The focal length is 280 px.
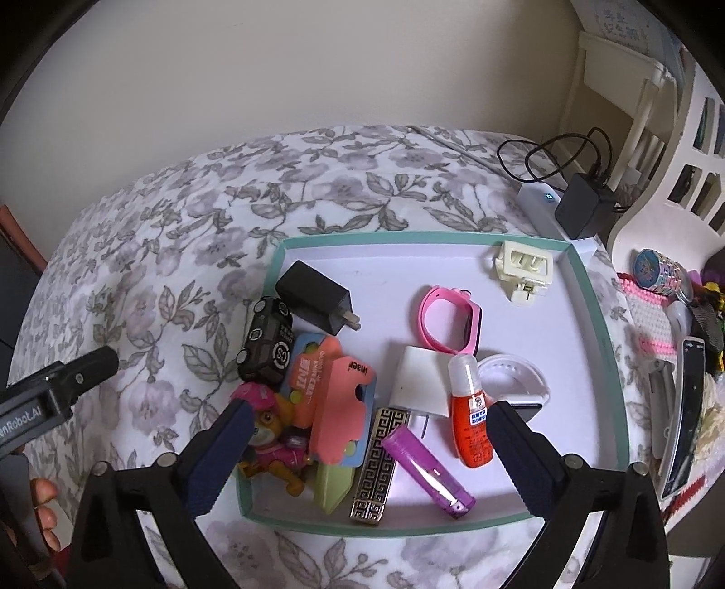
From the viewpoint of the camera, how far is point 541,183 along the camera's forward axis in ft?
0.886

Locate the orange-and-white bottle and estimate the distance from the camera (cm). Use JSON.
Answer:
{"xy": [469, 416], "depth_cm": 15.4}

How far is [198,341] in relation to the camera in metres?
0.232

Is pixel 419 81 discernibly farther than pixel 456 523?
Yes

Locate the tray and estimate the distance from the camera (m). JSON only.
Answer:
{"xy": [426, 238], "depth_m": 0.240}

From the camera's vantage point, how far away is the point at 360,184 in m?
0.316

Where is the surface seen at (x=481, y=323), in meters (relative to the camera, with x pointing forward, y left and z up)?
(0.219, -0.095, -0.004)

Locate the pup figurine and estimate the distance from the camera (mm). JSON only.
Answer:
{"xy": [272, 434], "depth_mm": 148}

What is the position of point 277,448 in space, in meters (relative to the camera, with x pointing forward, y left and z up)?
(0.153, 0.055, -0.080)

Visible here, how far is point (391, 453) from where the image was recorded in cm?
16.0

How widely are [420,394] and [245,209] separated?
30.3cm

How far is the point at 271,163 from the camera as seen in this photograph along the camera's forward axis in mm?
366

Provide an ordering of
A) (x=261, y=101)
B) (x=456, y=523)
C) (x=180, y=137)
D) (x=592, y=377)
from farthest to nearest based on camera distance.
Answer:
(x=180, y=137) → (x=261, y=101) → (x=592, y=377) → (x=456, y=523)

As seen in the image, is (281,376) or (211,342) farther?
(211,342)

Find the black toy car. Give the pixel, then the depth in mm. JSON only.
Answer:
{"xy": [268, 345], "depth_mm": 179}

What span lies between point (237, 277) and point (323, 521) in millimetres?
238

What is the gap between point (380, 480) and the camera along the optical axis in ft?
0.514

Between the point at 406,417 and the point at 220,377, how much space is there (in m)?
0.159

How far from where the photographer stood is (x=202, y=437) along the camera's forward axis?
0.242ft

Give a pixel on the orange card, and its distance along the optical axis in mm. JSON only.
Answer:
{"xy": [339, 403], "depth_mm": 164}

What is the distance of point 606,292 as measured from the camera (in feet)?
0.742

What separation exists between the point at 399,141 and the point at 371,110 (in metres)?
0.109

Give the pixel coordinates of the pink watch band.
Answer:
[448, 324]
